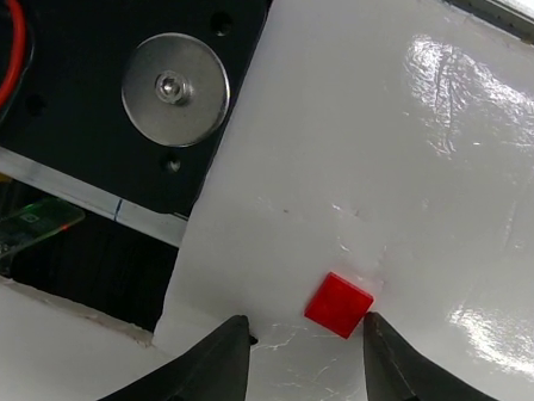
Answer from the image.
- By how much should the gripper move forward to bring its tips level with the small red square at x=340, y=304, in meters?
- Something like 0.006 m.
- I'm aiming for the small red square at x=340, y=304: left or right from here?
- Right, no doubt.
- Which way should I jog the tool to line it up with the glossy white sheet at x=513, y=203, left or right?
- Right.
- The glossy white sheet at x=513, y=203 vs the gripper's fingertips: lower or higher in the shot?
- In the shot, the glossy white sheet at x=513, y=203 appears higher than the gripper's fingertips.
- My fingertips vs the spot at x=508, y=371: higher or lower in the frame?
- The fingertips are higher in the frame.
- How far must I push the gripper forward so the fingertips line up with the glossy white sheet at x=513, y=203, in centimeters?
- Still 2.5 cm.
